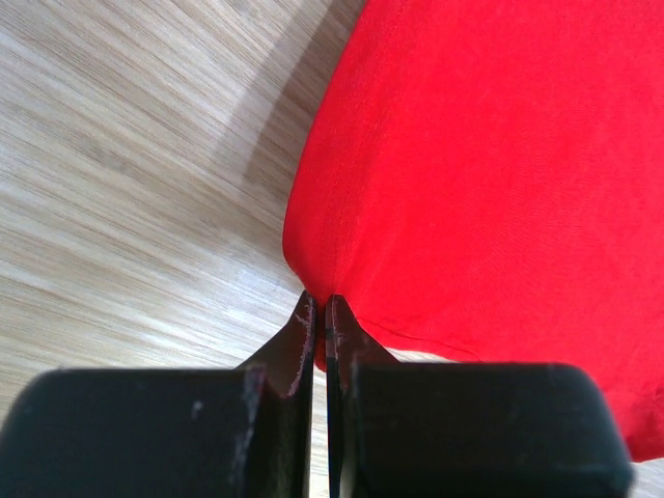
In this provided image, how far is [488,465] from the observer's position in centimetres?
2.9

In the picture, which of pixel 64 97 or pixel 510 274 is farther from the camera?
pixel 510 274

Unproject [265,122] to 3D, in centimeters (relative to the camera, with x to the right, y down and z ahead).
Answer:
(-2.6, -4.9, 15.6)

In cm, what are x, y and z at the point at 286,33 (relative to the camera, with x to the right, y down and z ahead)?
(-1.7, -7.9, 14.8)

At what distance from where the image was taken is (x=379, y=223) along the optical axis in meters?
0.178

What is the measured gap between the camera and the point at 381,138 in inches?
6.44

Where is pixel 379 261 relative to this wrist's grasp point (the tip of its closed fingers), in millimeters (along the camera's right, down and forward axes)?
(24, -13, 37)

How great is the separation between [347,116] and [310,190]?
0.102 feet

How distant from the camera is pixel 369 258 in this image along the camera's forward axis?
0.599 ft

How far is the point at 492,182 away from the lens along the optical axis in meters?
0.190

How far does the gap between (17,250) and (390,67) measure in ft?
0.483

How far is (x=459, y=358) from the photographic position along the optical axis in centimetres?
23.2

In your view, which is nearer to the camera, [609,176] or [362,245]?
[362,245]

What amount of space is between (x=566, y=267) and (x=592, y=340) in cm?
7.4

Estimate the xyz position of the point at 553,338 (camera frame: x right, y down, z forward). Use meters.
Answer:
(0.138, 0.055, 0.253)

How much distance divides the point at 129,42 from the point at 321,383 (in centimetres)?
12.2

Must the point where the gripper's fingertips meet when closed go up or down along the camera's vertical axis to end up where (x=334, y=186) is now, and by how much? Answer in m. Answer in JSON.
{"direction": "up", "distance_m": 0.044}

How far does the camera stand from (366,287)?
188mm

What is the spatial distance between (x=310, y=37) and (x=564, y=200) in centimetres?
14.9

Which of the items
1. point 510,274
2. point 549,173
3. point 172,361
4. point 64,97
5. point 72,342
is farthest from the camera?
point 510,274

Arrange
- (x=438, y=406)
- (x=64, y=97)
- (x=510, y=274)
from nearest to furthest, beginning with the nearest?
(x=438, y=406) → (x=64, y=97) → (x=510, y=274)

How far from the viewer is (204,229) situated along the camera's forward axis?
0.161 meters

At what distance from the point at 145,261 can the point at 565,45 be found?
195mm

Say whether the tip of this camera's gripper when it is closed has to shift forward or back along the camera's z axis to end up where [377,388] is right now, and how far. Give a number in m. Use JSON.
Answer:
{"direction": "back", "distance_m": 0.116}

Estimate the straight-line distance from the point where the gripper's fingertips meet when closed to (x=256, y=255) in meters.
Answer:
0.042

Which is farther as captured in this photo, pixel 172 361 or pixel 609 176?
pixel 609 176

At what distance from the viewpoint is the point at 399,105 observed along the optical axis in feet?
0.528
